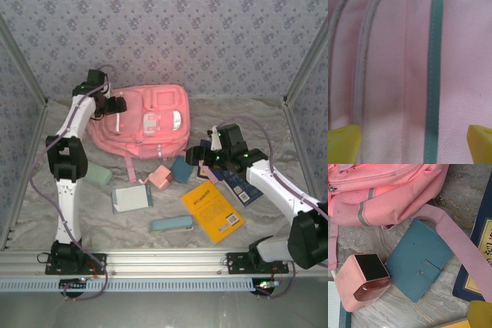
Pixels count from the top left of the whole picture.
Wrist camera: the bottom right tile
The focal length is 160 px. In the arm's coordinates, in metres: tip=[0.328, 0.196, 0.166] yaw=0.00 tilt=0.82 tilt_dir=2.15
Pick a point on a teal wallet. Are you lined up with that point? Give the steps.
Teal wallet: at (421, 260)
Spot straight below the gripper: (448, 293)
Gap right in the image ≈ -0.029 m
Gap up in the image ≈ 0.048 m
Image right, in the arm's axes = (cos(yaw), sin(yaw)) = (cos(0.00), sin(0.00)) = (1.000, 0.000)
Image up, in the arm's axes = (-sin(yaw), cos(yaw)) = (0.000, 1.000)
Move = gap right * image right + gap up * image up = -0.029 * (1.000, 0.000) + 0.048 * (0.000, 1.000) = (-0.029, 0.048) m
Goal = tip + move = (0.328, 0.196) + (-0.029, 0.048) = (0.299, 0.244) m
Distance to move = sqrt((-0.029)^2 + 0.048^2) = 0.056 m
Lined up (within 0.02 m)? 0.056 >= 0.02, so no
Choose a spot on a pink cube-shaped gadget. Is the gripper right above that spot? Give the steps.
Pink cube-shaped gadget: at (362, 280)
Spot straight below the gripper: (448, 293)
Gap right in the image ≈ -0.096 m
Gap up in the image ≈ 0.021 m
Image right, in the arm's axes = (cos(yaw), sin(yaw)) = (cos(0.00), sin(0.00)) = (1.000, 0.000)
Image up, in the arm's axes = (-sin(yaw), cos(yaw)) = (0.000, 1.000)
Move = gap right * image right + gap up * image up = -0.096 * (1.000, 0.000) + 0.021 * (0.000, 1.000) = (-0.096, 0.021) m
Goal = tip + move = (0.328, 0.196) + (-0.096, 0.021) = (0.232, 0.217) m
Distance to move = sqrt((-0.096)^2 + 0.021^2) = 0.098 m
Lined up (within 0.02 m)? 0.098 >= 0.02, so no
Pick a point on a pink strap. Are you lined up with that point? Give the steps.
Pink strap: at (469, 254)
Spot straight below the gripper: (448, 293)
Gap right in the image ≈ 0.035 m
Gap up in the image ≈ 0.047 m
Image right, in the arm's axes = (cos(yaw), sin(yaw)) = (cos(0.00), sin(0.00)) = (1.000, 0.000)
Image up, in the arm's axes = (-sin(yaw), cos(yaw)) = (0.000, 1.000)
Move = gap right * image right + gap up * image up = 0.035 * (1.000, 0.000) + 0.047 * (0.000, 1.000) = (0.035, 0.047) m
Goal = tip + move = (0.328, 0.196) + (0.035, 0.047) = (0.363, 0.243) m
Distance to move = sqrt(0.035^2 + 0.047^2) = 0.059 m
Lined up (within 0.02 m)? 0.059 >= 0.02, so no
